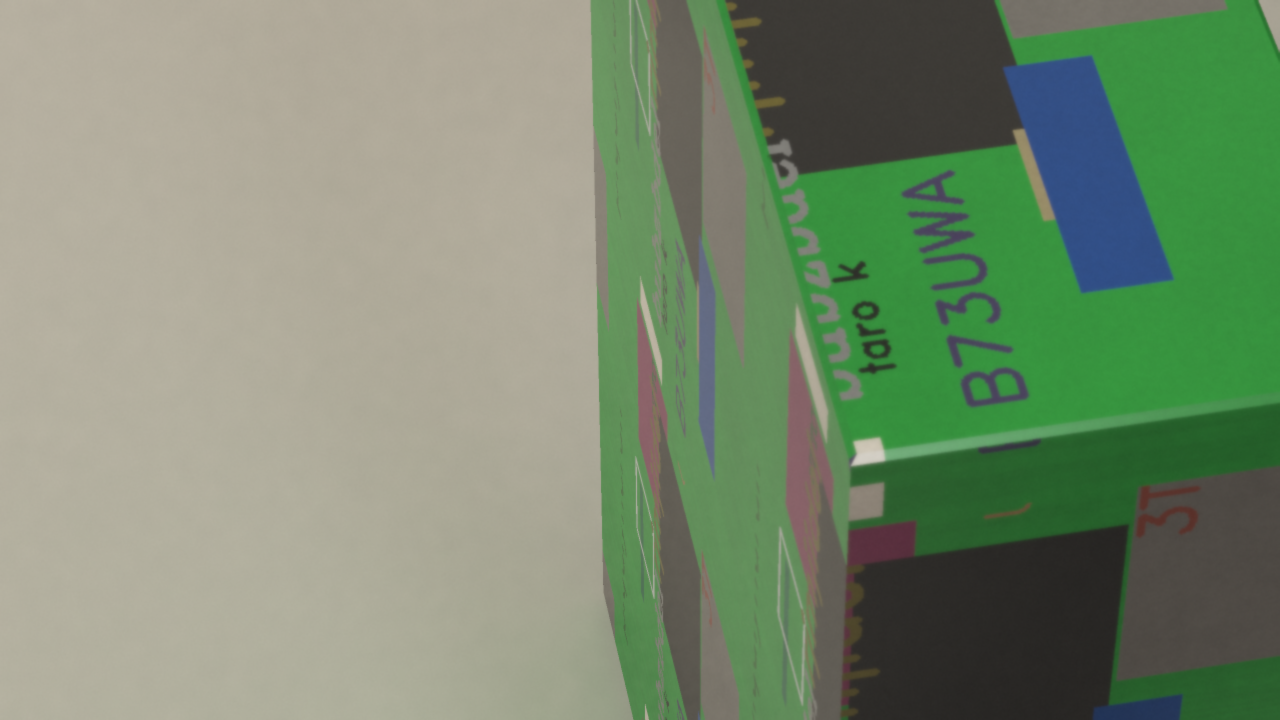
Query: Relative to the camera, is pixel (662, 463) farther off than pixel (485, 162)? Format: JSON
Result: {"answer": false}
Query: Depth estimate for pixel (574, 49), please. Report lengths in cm. Format: JSON
Result: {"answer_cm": 80.1}
Query: Estimate the camera's range to pixel (626, 607). Report lengths in cm. Format: JSON
Result: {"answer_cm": 68.6}
